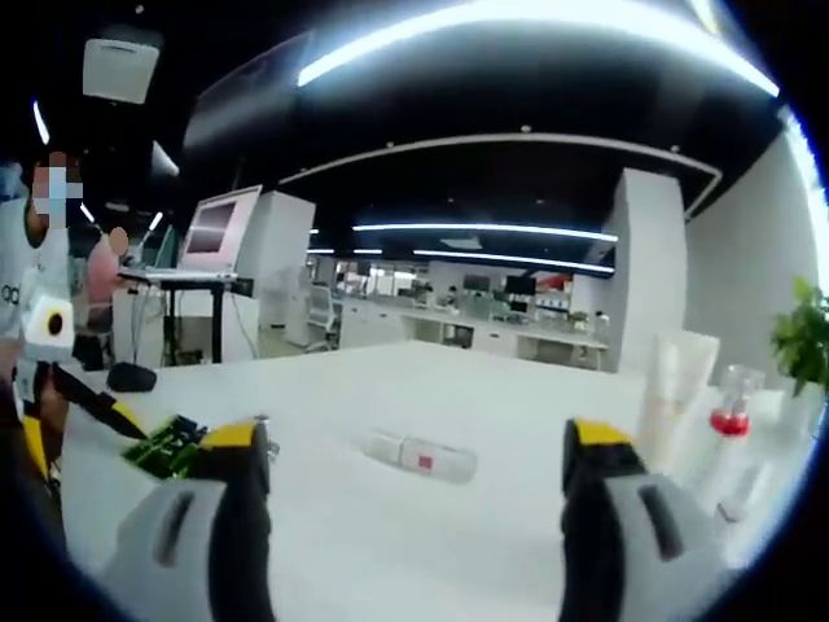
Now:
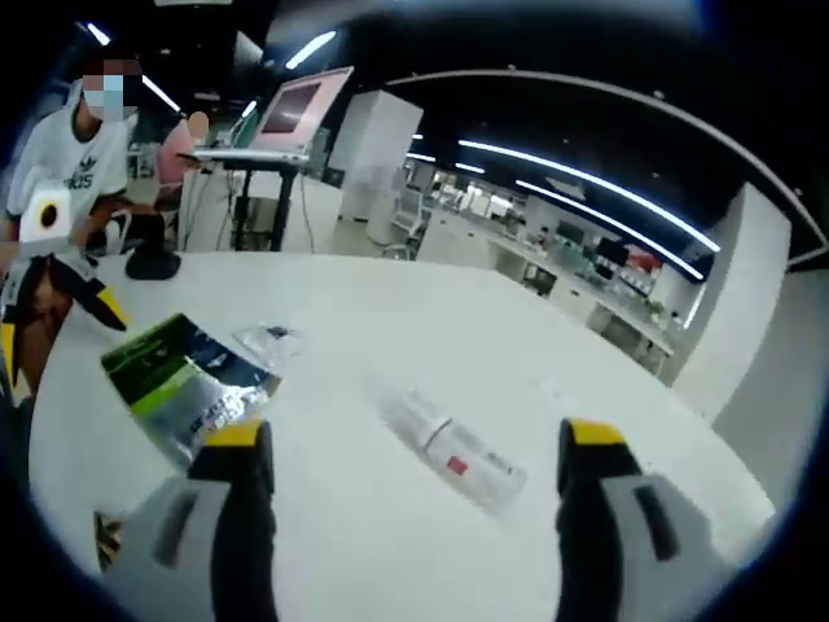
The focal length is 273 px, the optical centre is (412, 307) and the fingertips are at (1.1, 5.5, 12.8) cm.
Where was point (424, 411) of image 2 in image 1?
[389, 437]
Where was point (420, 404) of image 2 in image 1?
[384, 435]
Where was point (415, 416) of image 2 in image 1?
[383, 442]
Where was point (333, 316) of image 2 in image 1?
[298, 401]
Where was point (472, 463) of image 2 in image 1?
[433, 456]
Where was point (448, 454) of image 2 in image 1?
[416, 457]
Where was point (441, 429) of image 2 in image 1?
[403, 444]
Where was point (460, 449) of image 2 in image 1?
[423, 451]
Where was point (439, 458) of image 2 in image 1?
[410, 462]
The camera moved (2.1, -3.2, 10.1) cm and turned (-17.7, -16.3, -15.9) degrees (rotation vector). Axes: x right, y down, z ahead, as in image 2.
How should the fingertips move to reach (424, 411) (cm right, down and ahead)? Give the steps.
Match in image 1: (389, 437)
Lens distortion: too large to triangulate
Depth by eye: about 21.0 cm
Right of the camera: about 1.0 cm
Down from the camera: about 8.5 cm
Offset = (right, down, depth) - fingertips = (1.0, 8.5, 21.0) - (1.1, 5.5, 12.8) = (-0.1, 3.0, 8.2) cm
Between the fingers? no
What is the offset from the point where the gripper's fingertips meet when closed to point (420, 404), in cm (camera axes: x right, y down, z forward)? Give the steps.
Match in image 1: (384, 435)
Lens distortion: too large to triangulate
Depth by eye: about 21.6 cm
Right of the camera: about 0.6 cm
Down from the camera: about 8.1 cm
Offset = (right, down, depth) - fingertips = (0.6, 8.1, 21.6) - (1.1, 5.5, 12.8) = (-0.5, 2.6, 8.8) cm
Between the fingers? no
